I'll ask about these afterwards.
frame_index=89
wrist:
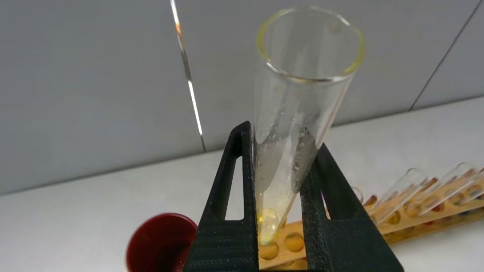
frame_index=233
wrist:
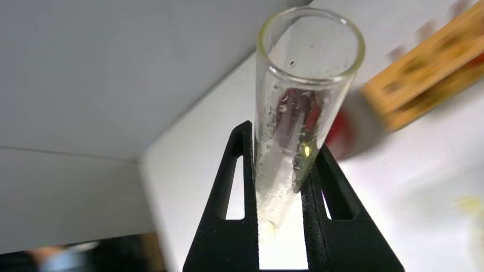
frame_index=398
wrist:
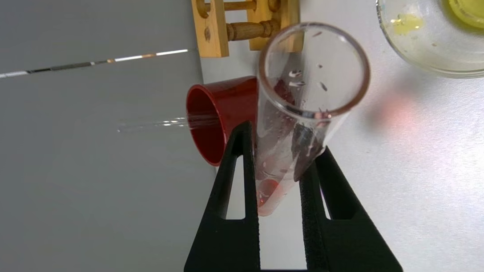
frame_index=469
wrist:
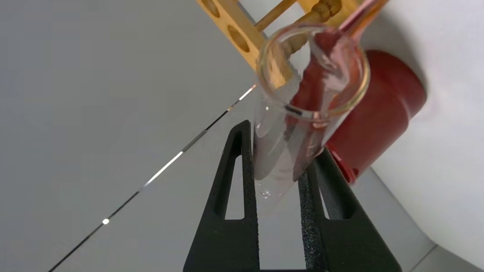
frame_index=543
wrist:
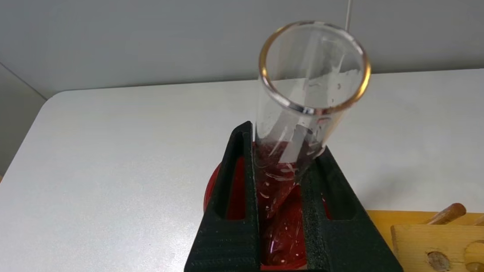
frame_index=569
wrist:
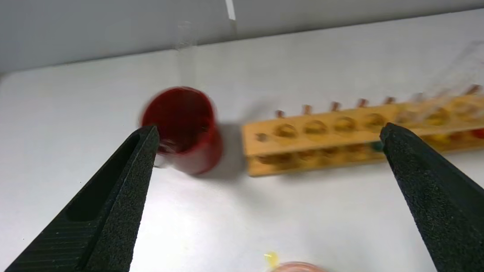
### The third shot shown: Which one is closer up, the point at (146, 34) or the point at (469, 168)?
The point at (469, 168) is nearer the lens.

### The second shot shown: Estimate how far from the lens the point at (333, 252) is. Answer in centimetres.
The camera is 7.0 cm from the point at (333, 252).

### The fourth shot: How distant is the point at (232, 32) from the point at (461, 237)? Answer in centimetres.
Approximately 39.3 cm.

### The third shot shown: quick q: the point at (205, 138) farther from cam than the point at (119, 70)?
No.

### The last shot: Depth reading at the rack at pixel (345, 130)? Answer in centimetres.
Looks like 28.3 cm.

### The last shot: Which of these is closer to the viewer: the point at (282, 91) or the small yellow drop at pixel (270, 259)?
The small yellow drop at pixel (270, 259) is closer to the camera.

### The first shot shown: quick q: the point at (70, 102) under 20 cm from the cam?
No.

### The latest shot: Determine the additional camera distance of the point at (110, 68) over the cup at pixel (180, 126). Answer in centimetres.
9.6 cm, approximately.

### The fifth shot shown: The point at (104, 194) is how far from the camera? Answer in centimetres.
Around 30.4 cm.

